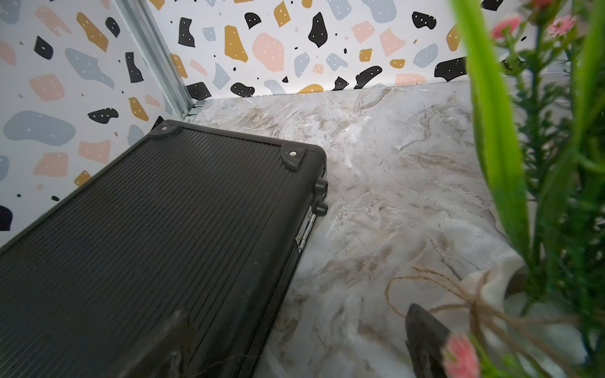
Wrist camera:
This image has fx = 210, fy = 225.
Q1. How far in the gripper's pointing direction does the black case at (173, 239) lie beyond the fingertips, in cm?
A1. In the pointing direction, the distance still to close between the jaws and the black case at (173, 239) is 5.7 cm.

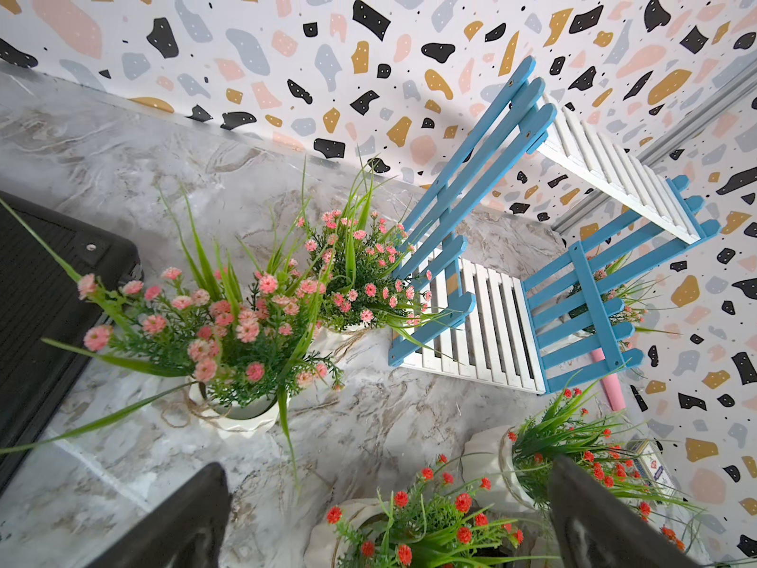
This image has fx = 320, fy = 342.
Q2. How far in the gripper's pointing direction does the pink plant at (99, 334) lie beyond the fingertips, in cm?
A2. In the pointing direction, the distance still to close between the jaws and the pink plant at (99, 334) is 6.1 cm.

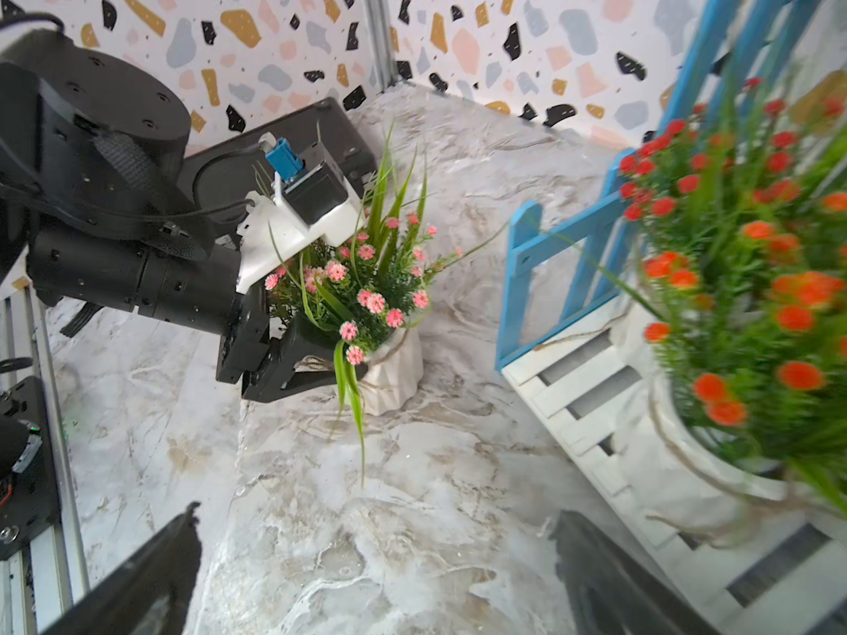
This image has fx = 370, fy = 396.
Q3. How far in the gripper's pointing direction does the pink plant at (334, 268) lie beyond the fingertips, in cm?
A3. In the pointing direction, the distance still to close between the jaws and the pink plant at (334, 268) is 15.6 cm.

